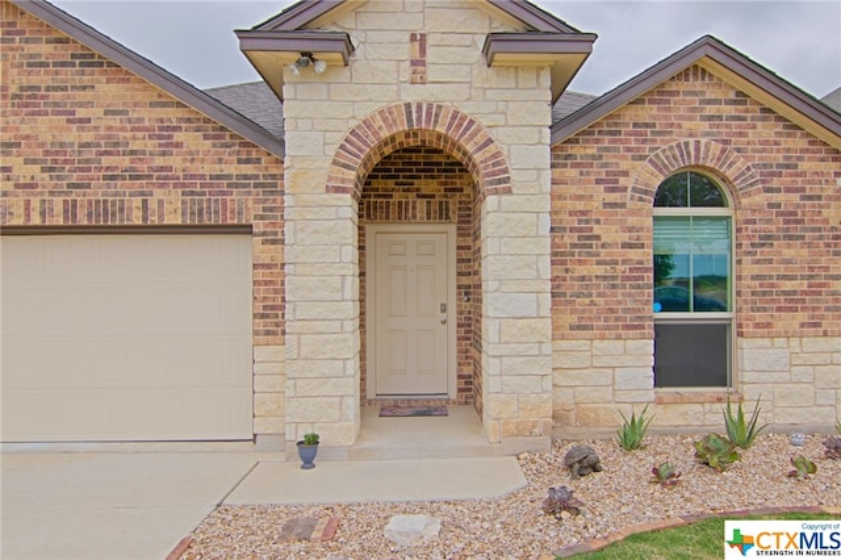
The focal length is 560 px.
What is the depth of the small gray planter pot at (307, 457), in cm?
531.2
